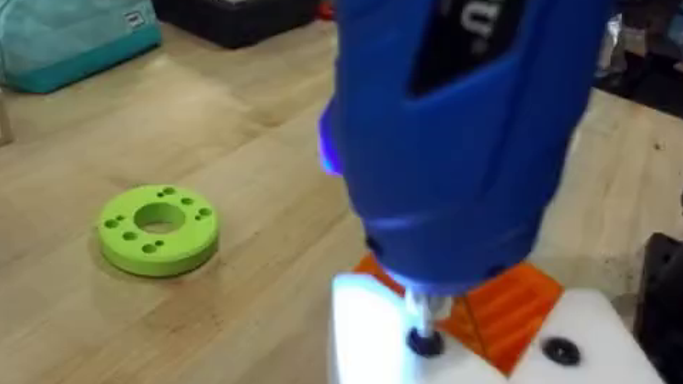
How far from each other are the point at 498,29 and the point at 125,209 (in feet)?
1.162

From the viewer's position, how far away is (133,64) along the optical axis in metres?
0.625

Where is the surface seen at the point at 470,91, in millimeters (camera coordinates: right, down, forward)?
(21, -16, 87)

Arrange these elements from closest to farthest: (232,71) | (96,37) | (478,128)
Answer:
(478,128)
(96,37)
(232,71)

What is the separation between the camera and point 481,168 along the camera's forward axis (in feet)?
0.300

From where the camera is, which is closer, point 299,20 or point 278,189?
point 278,189

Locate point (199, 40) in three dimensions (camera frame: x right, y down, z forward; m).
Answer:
(-0.197, -0.210, 0.720)

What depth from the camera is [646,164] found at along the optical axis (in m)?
0.678

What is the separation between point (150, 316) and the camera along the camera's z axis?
33.3cm

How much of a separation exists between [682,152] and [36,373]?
0.788 metres

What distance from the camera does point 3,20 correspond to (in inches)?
19.13

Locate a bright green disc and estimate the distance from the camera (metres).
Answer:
(157, 229), 0.397 metres

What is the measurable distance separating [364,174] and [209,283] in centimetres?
29.5

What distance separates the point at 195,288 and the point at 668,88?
1.690m

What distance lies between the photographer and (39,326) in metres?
0.309

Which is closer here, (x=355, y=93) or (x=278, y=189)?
(x=355, y=93)

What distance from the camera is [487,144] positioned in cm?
9.0

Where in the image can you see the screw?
(424, 340)

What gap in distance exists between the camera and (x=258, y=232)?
0.423 metres
